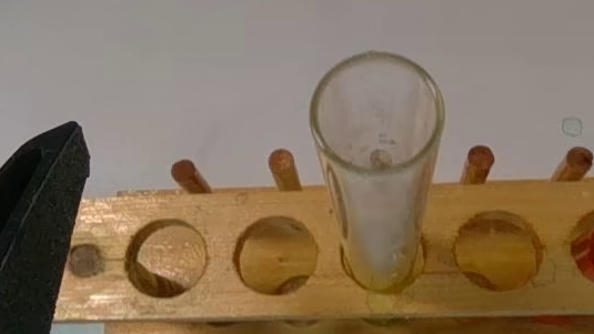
Seen from the camera, the spot at (173, 194) lies at a depth of 20.8 cm.
Of the two, the spot at (160, 188) and the spot at (482, 248), the farther is the spot at (160, 188).
Between the spot at (574, 84) and the spot at (309, 250), the distance is 16.5 cm.
The distance between the lens and the spot at (309, 250) is 20.3 cm.
The z-distance from the camera to the spot at (574, 84) is 30.5 cm.
Straight-line distance, the spot at (502, 204) to the spot at (482, 248): 1.3 cm.
